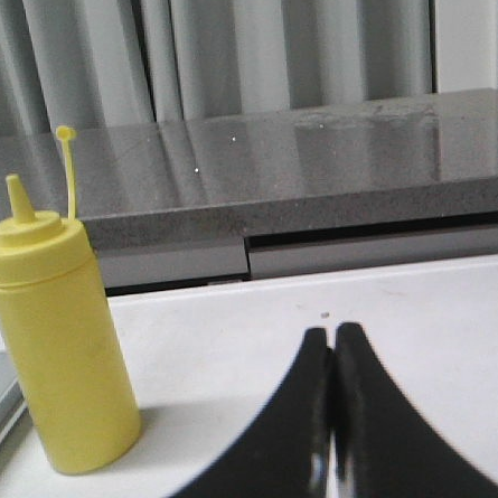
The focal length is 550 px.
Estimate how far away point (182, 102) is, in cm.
117.3
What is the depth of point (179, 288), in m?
0.64
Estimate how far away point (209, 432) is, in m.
0.40
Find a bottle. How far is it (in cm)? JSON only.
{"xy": [40, 276], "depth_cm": 32.5}
